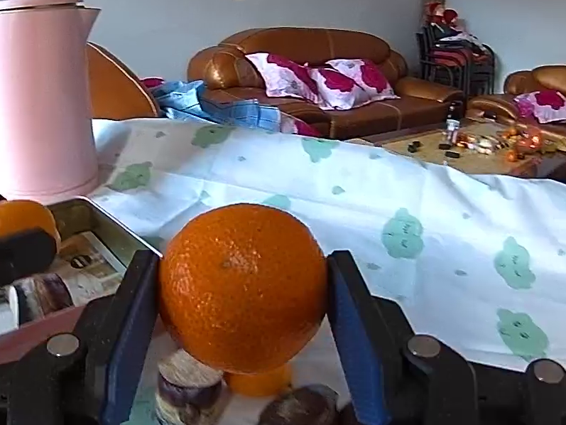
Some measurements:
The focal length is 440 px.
Prompt: I want to know how far the bigger orange seen at (x=243, y=276) is from the camera.
Response: About 10.2 cm

Prompt: Tell me how wide the bigger orange seen at (x=243, y=276) is.
Response: About 4.3 cm

